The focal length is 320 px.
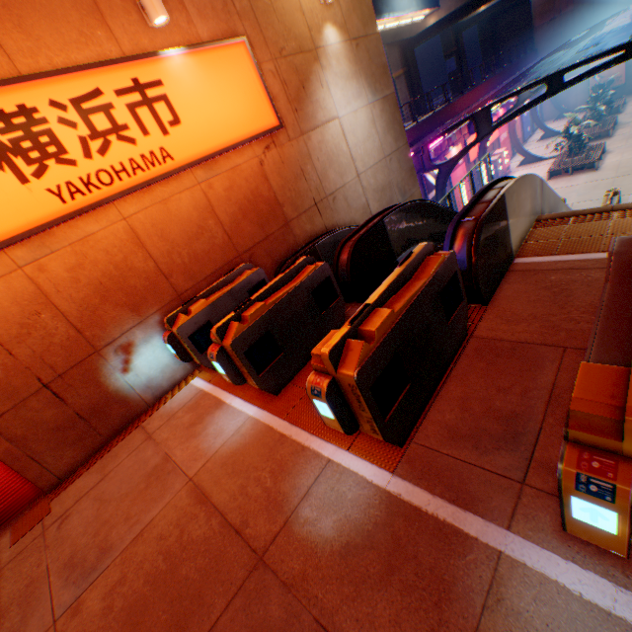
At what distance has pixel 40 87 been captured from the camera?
13.6ft

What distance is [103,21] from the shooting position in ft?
15.5

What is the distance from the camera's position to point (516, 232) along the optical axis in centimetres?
474

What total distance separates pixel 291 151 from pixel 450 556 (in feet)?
24.8

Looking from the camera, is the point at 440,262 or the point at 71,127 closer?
the point at 440,262

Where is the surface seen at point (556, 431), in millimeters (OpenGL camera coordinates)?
(1887, -903, -2480)

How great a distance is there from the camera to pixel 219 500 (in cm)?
327

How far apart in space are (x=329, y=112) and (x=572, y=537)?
894 centimetres

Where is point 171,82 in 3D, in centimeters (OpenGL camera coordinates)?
(-240, 387, -523)

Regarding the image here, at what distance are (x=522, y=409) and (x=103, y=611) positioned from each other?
161 inches

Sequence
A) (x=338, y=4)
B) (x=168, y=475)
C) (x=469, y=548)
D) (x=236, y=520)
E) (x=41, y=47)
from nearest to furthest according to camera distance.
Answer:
1. (x=469, y=548)
2. (x=236, y=520)
3. (x=168, y=475)
4. (x=41, y=47)
5. (x=338, y=4)

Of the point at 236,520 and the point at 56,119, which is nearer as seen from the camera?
the point at 236,520

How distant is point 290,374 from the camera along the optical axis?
14.6ft

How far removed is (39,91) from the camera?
415 centimetres

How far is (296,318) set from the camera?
14.6ft

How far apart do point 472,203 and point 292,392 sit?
139 inches

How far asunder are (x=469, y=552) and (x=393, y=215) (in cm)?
515

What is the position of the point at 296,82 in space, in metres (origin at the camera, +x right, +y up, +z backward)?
(-0.44, 5.33, -7.21)

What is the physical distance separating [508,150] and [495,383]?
34.1 m

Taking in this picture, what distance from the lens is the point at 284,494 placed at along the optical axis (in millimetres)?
3014

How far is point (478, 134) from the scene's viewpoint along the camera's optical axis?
15.4 meters

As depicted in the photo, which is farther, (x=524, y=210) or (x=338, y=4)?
(x=338, y=4)

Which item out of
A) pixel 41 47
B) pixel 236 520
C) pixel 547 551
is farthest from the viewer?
pixel 41 47
